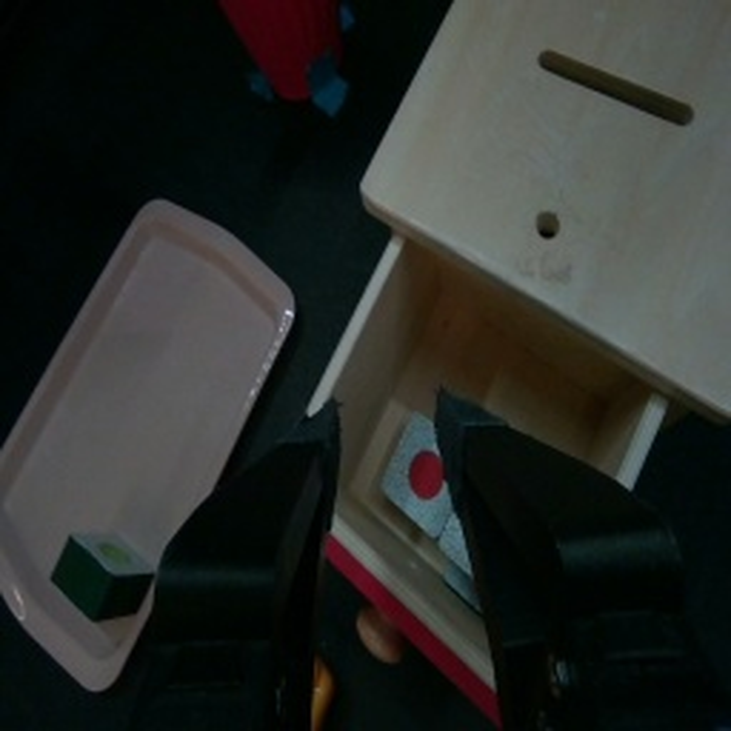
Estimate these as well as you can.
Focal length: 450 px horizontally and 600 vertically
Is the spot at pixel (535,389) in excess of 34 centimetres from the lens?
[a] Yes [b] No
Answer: b
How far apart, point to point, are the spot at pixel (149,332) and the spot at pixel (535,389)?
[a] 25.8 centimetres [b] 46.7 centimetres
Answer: a
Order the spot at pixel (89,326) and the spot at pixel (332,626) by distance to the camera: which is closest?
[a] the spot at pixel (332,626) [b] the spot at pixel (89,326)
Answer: a
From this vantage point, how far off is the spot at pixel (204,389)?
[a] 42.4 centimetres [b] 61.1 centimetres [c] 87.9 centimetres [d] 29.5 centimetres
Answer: d
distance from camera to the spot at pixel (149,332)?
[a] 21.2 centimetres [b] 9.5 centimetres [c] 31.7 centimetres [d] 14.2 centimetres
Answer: c
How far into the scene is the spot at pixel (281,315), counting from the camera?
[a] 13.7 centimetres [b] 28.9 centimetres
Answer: b
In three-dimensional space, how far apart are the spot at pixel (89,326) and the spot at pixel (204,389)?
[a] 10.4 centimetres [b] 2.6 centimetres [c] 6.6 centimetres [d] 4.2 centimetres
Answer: a
